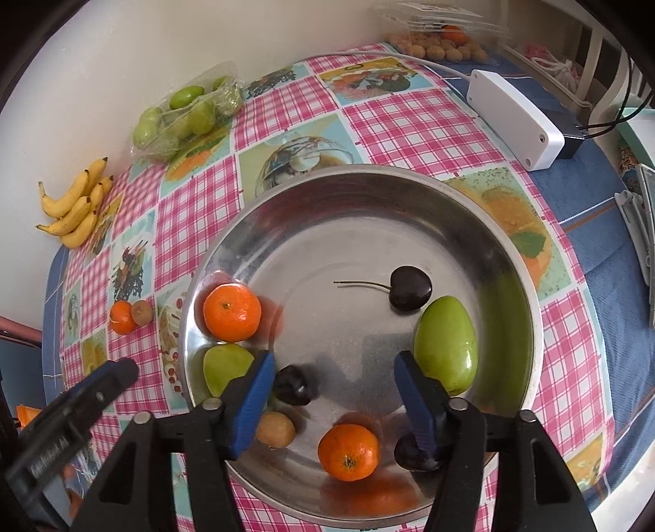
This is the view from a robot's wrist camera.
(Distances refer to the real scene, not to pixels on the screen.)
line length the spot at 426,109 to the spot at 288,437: 31.2 centimeters
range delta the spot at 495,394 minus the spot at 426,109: -7.9 centimeters
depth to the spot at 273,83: 27.6 centimeters
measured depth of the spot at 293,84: 26.3 centimeters
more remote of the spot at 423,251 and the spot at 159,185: the spot at 159,185
